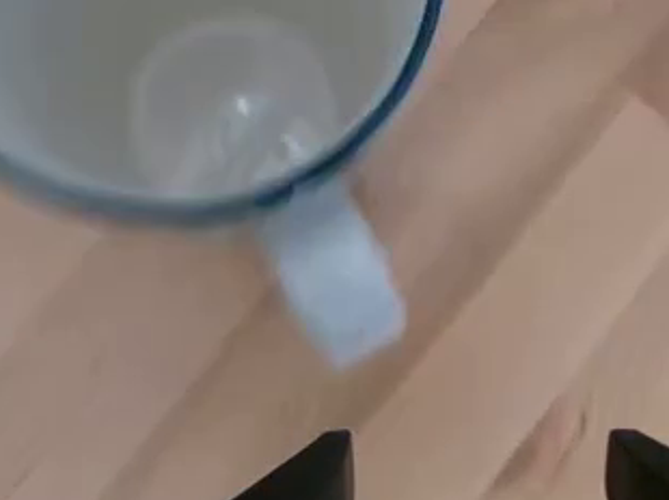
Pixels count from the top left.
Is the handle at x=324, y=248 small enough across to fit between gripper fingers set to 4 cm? yes
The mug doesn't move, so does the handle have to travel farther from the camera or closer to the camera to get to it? farther
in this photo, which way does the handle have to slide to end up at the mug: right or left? left
